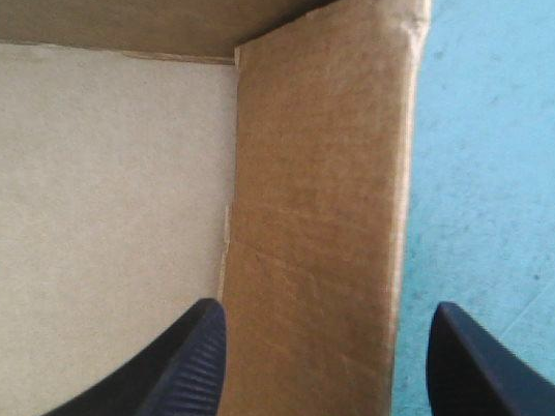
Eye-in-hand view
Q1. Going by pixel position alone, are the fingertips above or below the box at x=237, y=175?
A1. below

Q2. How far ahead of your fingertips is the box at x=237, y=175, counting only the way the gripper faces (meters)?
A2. 0.087 m

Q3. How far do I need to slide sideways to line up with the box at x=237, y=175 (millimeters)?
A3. left by 34 mm

